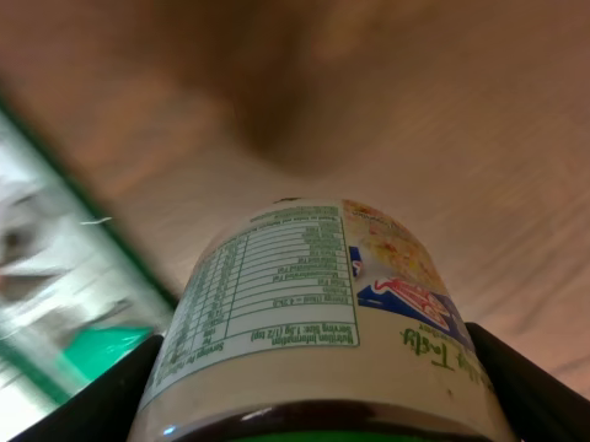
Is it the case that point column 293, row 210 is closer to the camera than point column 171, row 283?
Yes
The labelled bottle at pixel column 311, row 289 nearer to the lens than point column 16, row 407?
Yes
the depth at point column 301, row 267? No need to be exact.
0.08 meters
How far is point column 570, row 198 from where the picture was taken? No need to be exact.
0.20 meters
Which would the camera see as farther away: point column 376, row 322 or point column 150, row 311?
Point column 150, row 311
